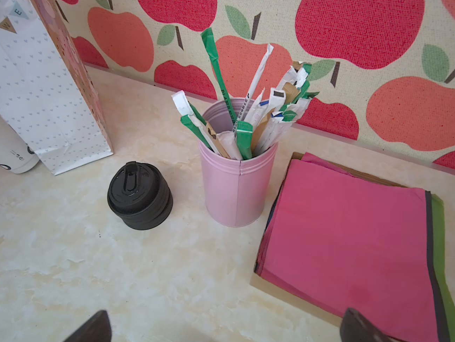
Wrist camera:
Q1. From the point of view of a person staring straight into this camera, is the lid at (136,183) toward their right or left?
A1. right

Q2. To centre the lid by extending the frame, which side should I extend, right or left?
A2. left

